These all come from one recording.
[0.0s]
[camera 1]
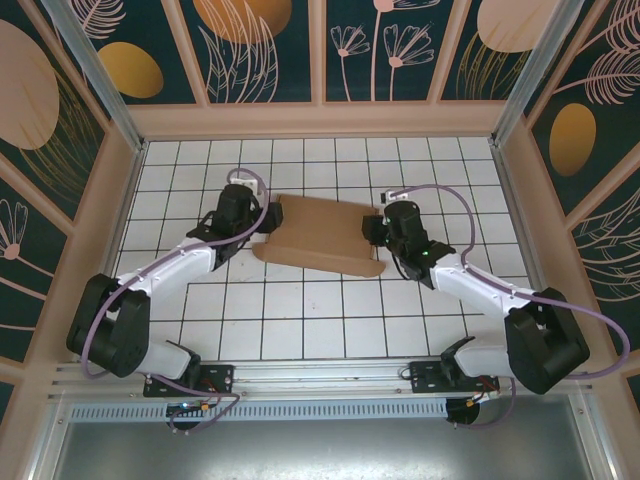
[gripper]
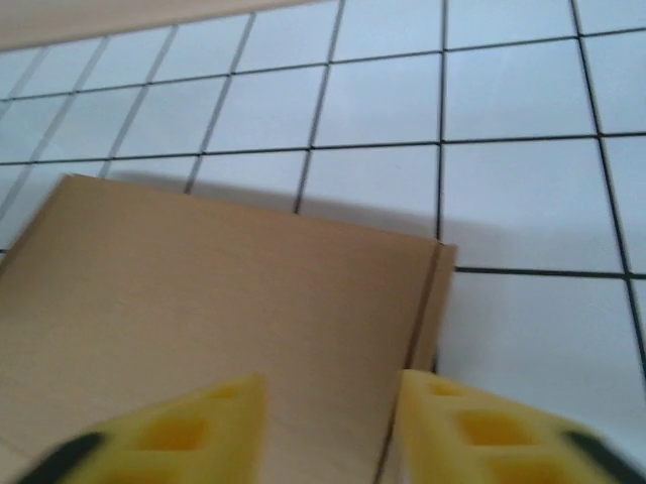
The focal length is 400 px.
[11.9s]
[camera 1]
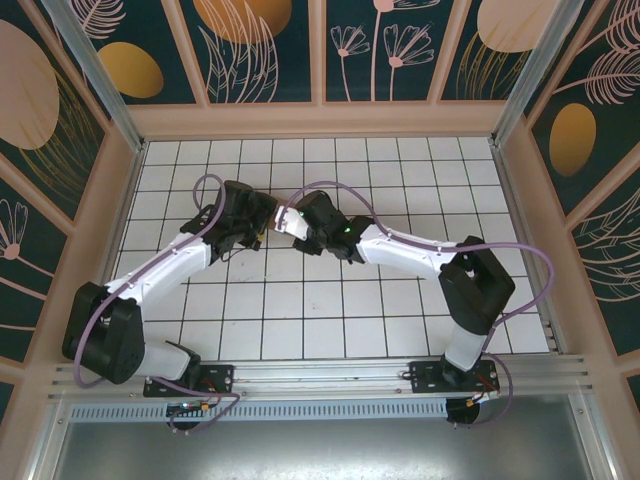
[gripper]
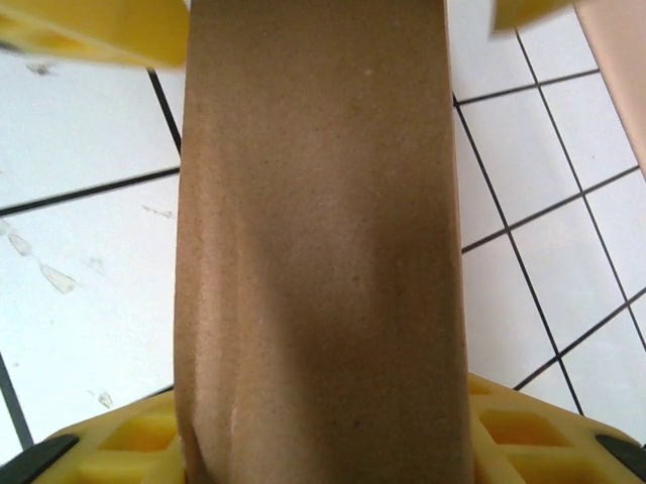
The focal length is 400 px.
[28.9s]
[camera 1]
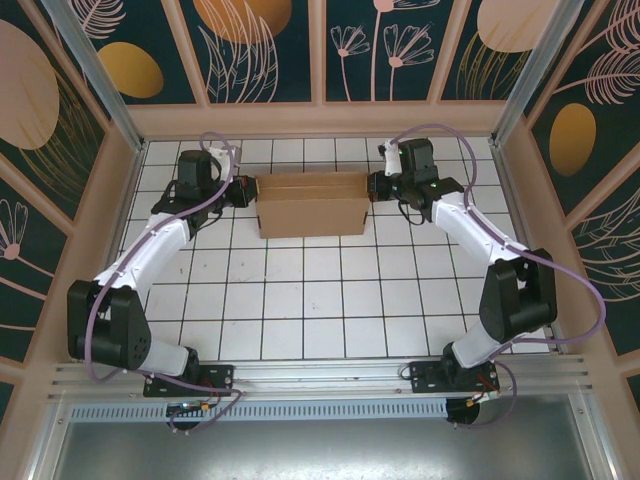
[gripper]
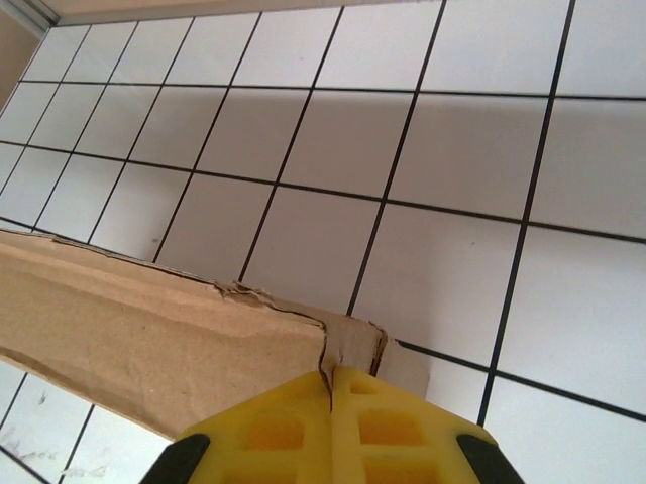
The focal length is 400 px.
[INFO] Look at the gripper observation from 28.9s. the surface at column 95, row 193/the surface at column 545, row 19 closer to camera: The surface at column 545, row 19
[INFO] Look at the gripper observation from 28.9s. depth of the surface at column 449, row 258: 0.27m
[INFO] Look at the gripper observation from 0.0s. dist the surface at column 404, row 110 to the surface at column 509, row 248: 0.14m
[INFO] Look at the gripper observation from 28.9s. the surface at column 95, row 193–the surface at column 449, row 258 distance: 0.38m
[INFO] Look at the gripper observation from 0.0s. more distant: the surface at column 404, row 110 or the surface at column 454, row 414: The surface at column 404, row 110
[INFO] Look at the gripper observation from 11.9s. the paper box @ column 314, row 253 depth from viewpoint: 0.06m
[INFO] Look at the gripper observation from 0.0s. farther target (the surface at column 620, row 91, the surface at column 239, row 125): The surface at column 239, row 125
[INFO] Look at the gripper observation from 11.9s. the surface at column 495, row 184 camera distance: 0.29m
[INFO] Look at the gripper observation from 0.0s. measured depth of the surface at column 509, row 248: 0.24m
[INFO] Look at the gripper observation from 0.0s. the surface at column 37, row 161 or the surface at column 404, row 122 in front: The surface at column 404, row 122
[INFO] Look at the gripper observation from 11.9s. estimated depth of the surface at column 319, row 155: 0.06m
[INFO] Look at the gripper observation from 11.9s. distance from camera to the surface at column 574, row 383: 0.29m
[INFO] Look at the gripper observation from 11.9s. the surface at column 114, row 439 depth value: 0.06m
